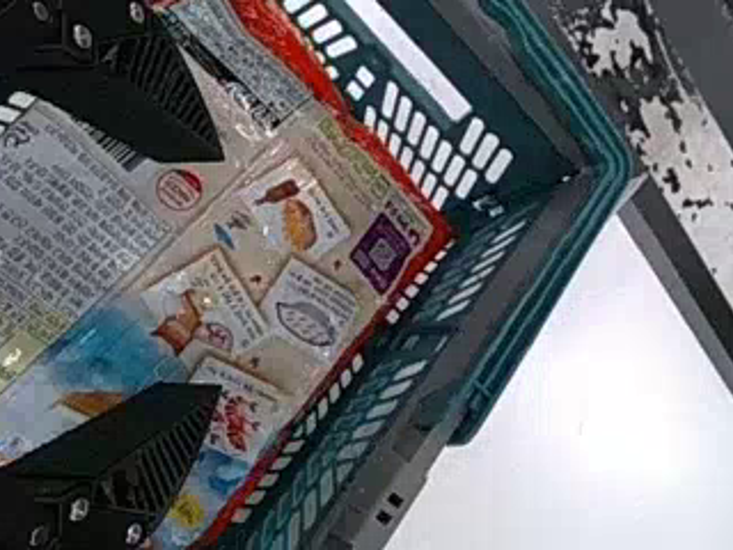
Q1. Can you see whether point (631, 500) or point (578, 44) is farther from the camera?
A1. Farther: point (578, 44)

Q2. How much extra depth does point (727, 255) have over point (626, 434) in millimetres?
A2. It's 1183 millimeters deeper.

Q3. Can you tell how far point (697, 328) is from the camera in millimetres?
A3. Estimated at 1474 millimeters.

